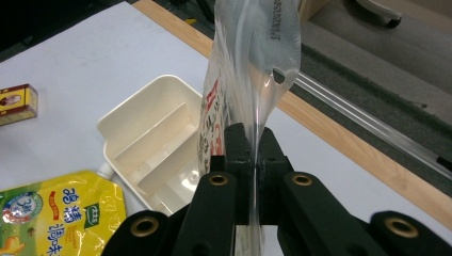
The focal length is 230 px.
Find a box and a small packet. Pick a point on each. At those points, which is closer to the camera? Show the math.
Box: at (17, 96), depth: about 38.8 cm
Small packet: at (63, 211), depth: about 31.1 cm
Compare the depths: 31.1 < 38.8
Answer: small packet
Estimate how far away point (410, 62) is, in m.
1.313
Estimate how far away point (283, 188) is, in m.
0.071
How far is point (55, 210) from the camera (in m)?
0.311
